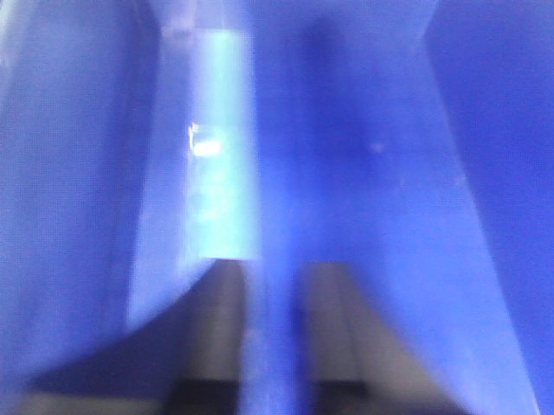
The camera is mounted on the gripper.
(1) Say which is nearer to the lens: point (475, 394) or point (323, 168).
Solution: Point (475, 394)
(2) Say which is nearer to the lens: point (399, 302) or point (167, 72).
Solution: Point (399, 302)
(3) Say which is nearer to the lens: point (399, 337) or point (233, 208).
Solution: Point (399, 337)
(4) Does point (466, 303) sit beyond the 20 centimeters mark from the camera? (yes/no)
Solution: Yes
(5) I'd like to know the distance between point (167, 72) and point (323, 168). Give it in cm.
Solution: Approx. 17.9 centimeters
